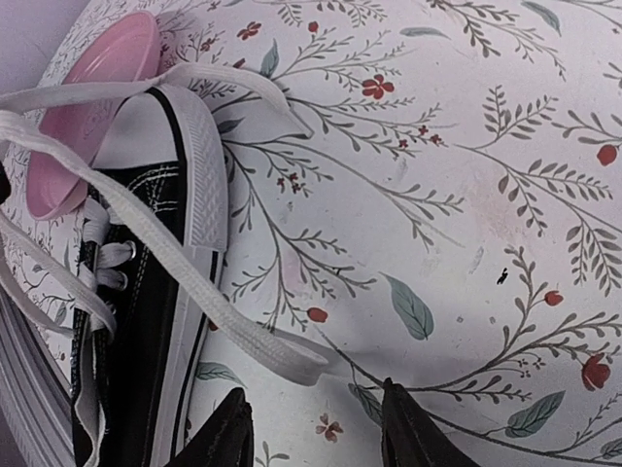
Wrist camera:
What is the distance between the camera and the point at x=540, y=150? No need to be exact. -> 10 cm.
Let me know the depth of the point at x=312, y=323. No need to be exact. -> 12 cm.
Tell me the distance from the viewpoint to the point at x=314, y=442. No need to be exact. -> 11 cm.
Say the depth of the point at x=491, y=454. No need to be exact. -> 8 cm.
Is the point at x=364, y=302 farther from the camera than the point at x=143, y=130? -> No.
